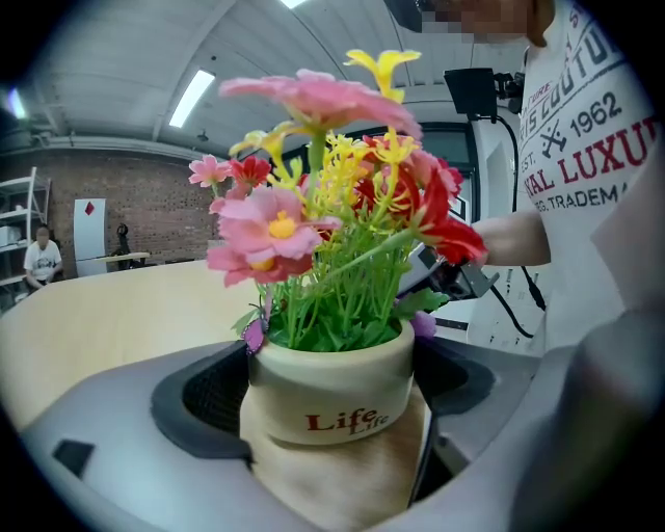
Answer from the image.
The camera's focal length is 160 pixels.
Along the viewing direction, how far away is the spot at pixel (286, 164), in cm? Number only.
287.6

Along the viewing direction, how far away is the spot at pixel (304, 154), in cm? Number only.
250.9

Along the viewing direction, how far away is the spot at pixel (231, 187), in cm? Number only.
317.4

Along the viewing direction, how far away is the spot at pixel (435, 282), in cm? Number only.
17.7

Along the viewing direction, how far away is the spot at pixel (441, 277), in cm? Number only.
17.5

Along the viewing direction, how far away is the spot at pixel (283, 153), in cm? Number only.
273.4

